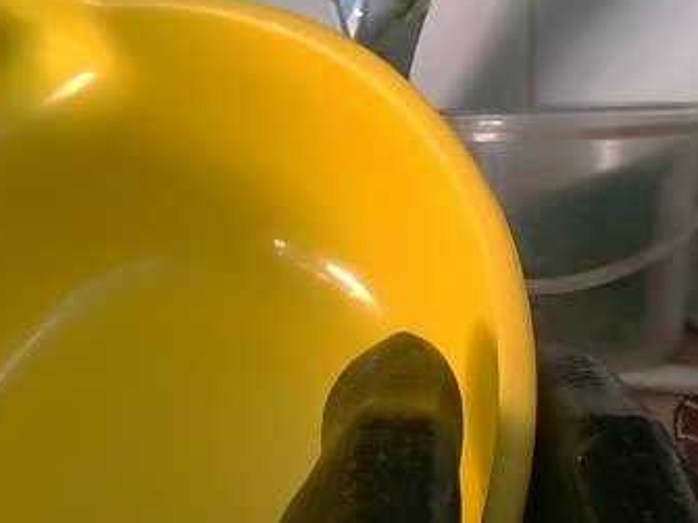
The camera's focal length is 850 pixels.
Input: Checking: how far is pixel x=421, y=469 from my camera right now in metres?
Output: 0.067 metres
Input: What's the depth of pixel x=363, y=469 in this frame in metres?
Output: 0.067 metres
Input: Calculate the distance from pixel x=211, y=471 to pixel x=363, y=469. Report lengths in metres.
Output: 0.076 metres
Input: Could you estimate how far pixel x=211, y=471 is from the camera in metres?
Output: 0.137 metres
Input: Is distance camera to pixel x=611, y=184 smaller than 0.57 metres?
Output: Yes
